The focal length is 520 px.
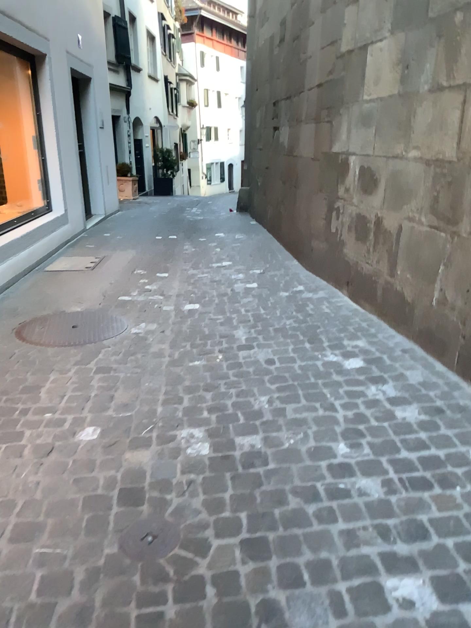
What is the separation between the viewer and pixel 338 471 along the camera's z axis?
1.90m

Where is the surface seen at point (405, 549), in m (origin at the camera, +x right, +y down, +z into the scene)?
(0.50, 0.72, 1.54)

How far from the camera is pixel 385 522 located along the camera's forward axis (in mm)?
1647

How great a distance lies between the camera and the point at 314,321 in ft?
11.3

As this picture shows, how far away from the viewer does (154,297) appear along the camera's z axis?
4.11 metres

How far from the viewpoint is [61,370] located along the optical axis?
9.32 ft

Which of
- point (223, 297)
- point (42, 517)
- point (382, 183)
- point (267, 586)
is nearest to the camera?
point (267, 586)

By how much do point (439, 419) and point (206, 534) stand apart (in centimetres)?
113

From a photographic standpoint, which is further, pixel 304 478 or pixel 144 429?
pixel 144 429

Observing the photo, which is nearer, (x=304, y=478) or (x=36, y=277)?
(x=304, y=478)

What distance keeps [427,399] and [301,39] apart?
3952mm

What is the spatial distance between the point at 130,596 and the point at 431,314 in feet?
6.84

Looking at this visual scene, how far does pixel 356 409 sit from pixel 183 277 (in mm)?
2619

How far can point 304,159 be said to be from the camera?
4859 mm

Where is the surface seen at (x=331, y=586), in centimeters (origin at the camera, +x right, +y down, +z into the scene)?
(26, 76, 142)

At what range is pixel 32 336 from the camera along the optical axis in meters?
3.32

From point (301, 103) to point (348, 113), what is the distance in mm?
1244

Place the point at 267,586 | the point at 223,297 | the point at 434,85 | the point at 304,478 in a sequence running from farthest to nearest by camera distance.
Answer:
1. the point at 223,297
2. the point at 434,85
3. the point at 304,478
4. the point at 267,586

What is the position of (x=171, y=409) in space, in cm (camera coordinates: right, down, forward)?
(-29, 48, 241)

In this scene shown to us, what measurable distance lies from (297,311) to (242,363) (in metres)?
0.91

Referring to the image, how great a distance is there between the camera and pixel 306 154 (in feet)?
15.7

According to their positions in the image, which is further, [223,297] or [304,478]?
[223,297]

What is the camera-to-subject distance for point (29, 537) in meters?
1.65
